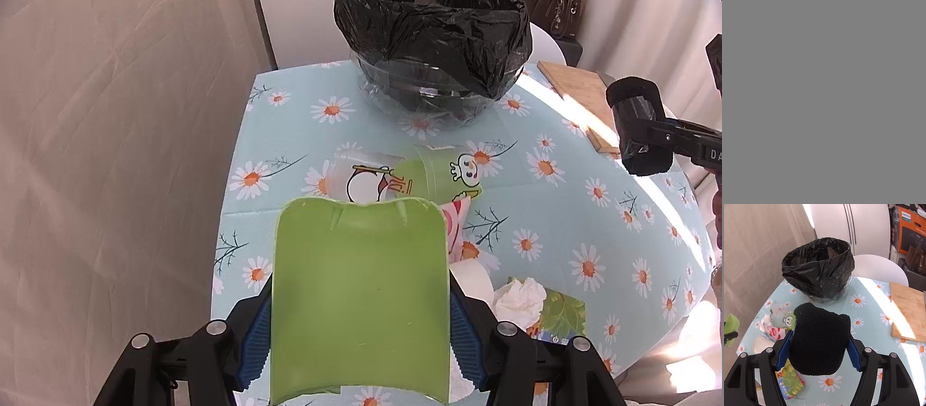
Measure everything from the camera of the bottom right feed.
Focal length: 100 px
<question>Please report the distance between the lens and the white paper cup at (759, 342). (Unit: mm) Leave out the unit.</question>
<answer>239</answer>
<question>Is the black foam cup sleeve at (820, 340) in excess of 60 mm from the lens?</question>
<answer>Yes</answer>
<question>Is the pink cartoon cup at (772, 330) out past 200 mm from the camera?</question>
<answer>Yes</answer>
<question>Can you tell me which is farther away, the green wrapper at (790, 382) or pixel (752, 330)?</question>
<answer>pixel (752, 330)</answer>
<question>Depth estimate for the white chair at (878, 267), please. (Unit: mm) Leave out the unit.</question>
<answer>430</answer>
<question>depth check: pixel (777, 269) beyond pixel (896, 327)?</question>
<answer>Yes</answer>
